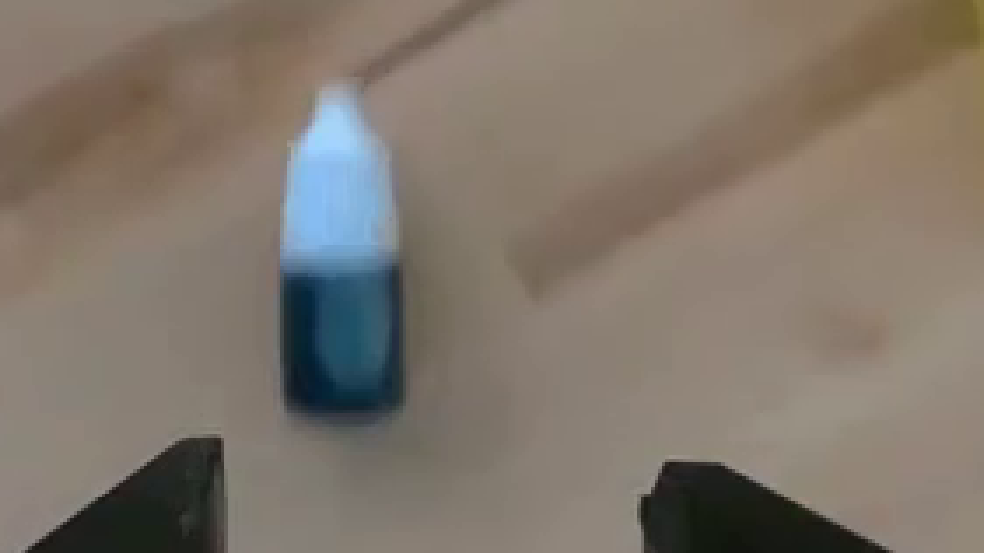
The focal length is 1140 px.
Q: Not the length, the width: how wide is the stray blue bottle?
A: 17 mm
Q: What would the stray blue bottle measure tip to tip?
A: 49 mm
Q: How far off is the stray blue bottle from whoever took this picture?
A: 165 mm
